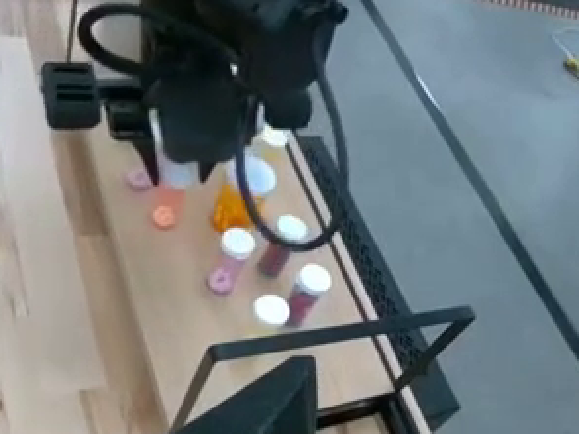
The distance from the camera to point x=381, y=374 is fifty-six centimetres.
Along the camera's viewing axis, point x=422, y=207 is two hundred twenty-five centimetres out.
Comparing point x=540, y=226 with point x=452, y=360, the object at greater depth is point x=540, y=226.
